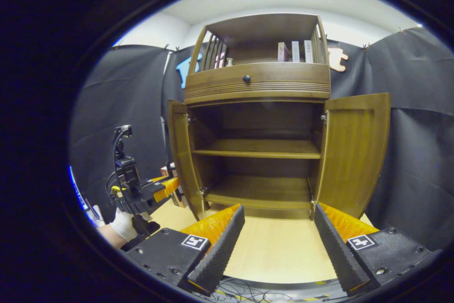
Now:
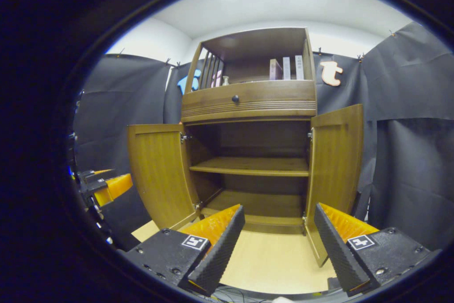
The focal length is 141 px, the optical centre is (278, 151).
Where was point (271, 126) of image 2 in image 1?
[276, 109]
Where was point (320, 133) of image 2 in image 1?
[336, 116]
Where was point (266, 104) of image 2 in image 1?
[279, 85]
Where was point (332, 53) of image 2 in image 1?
[337, 41]
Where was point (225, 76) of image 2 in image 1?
[229, 58]
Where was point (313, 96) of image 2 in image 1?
[327, 80]
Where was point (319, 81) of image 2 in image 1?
[324, 66]
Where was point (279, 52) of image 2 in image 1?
[287, 36]
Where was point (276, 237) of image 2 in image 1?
[283, 222]
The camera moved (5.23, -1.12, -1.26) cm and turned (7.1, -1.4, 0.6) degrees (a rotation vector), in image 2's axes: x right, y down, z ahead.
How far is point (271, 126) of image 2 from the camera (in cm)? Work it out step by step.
Same point in image 1: (276, 109)
Lens distortion: too large to triangulate
Estimated depth ≈ 82.4 cm
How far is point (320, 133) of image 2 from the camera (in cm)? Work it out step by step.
Same point in image 1: (336, 116)
Lens distortion: too large to triangulate
Estimated depth ≈ 37.7 cm
